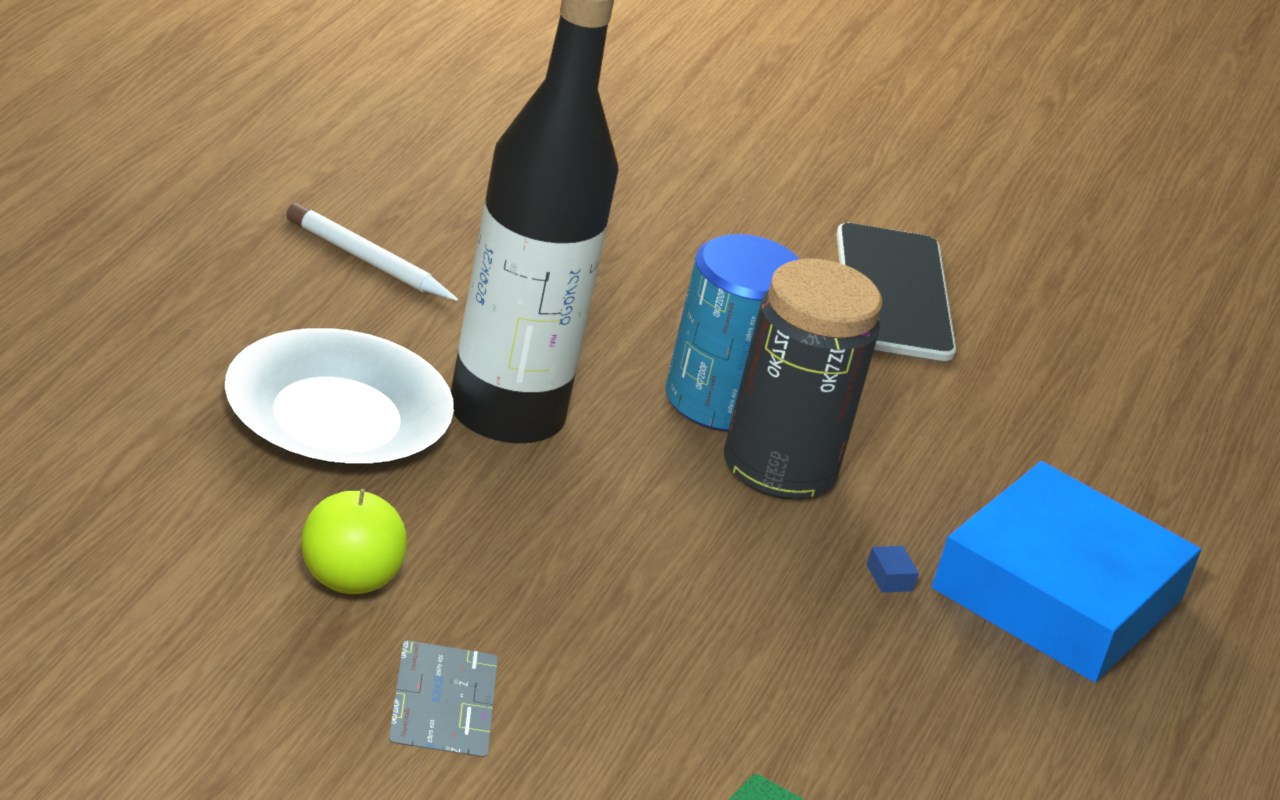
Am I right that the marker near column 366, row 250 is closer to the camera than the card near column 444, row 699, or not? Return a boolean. false
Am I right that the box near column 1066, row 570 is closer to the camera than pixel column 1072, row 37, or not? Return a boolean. true
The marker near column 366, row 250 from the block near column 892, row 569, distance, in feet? Looks like 1.4 feet.
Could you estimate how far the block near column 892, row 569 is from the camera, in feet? Estimated at 5.5 feet.
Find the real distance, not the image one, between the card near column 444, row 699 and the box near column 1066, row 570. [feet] About 1.3 feet.
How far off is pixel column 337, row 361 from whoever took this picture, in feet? Depth: 5.8 feet.
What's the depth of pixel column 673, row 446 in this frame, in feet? The camera is 5.8 feet from pixel column 673, row 446.
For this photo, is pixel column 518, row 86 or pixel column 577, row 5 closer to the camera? Closer: pixel column 577, row 5
